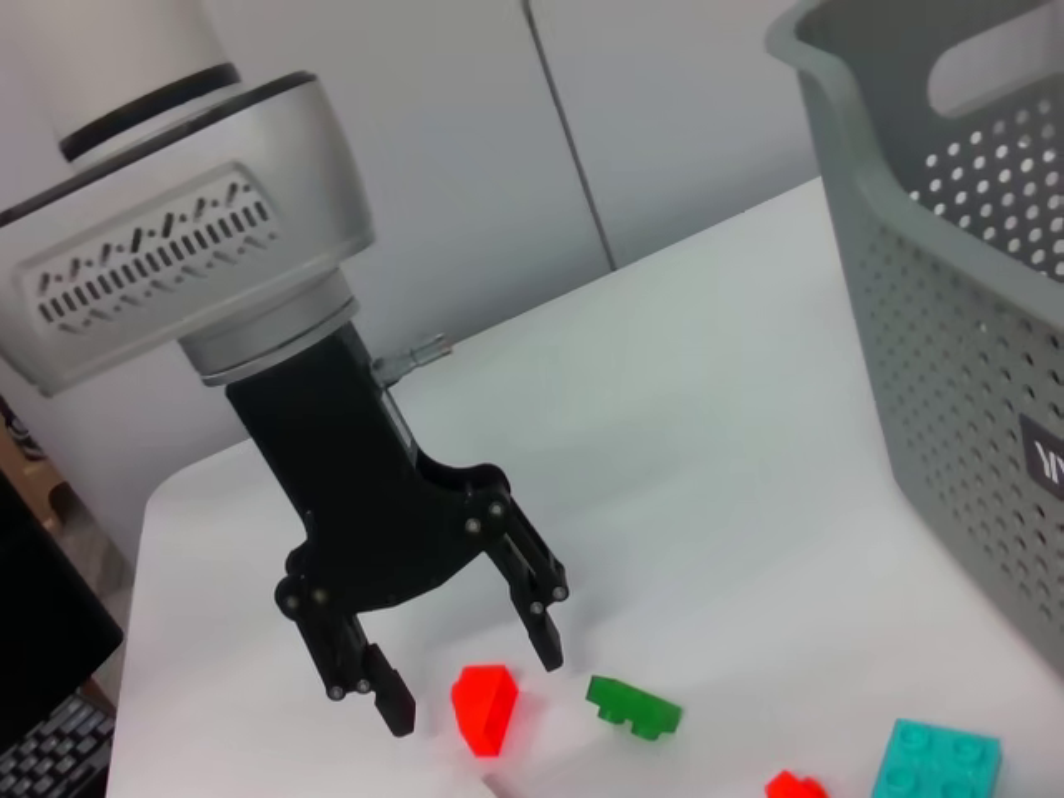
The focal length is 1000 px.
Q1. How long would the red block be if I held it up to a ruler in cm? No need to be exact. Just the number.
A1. 3

